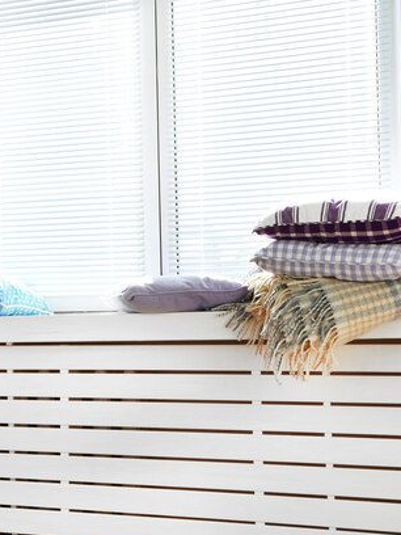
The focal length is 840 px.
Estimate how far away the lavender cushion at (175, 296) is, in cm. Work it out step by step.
Edge pixels: (117, 297), (249, 290)
Actual span ≈ 33.5 cm
Span in the image = √((249 − 117)² + (297 − 290)²) = 132 px
Distance from the camera = focal length × actual span / span in the image = 840 × 33.5 / 132 = 213.2 cm
